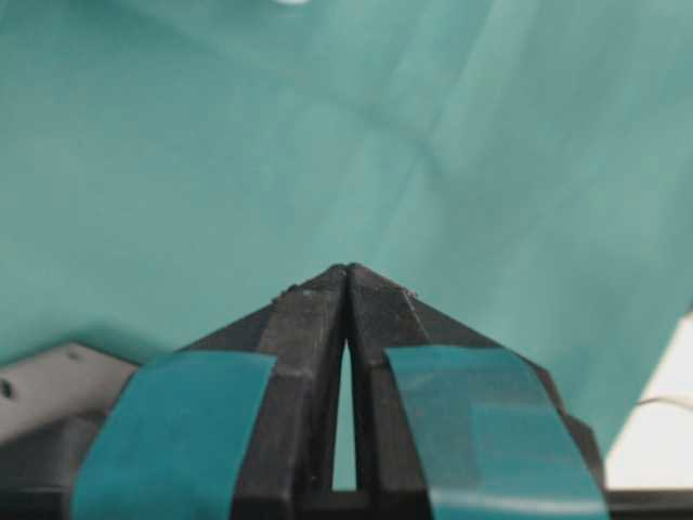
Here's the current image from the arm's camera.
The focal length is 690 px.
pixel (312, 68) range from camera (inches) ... 16.6
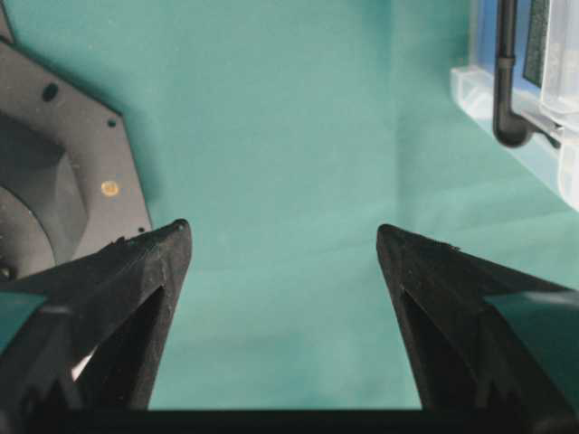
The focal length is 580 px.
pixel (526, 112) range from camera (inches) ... 12.2
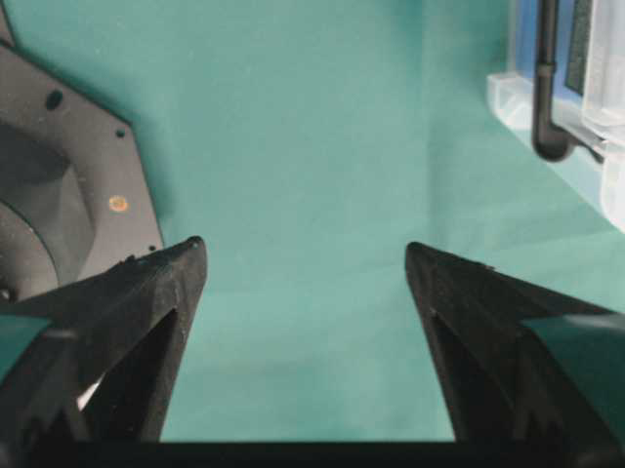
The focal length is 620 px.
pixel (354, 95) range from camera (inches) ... 16.1
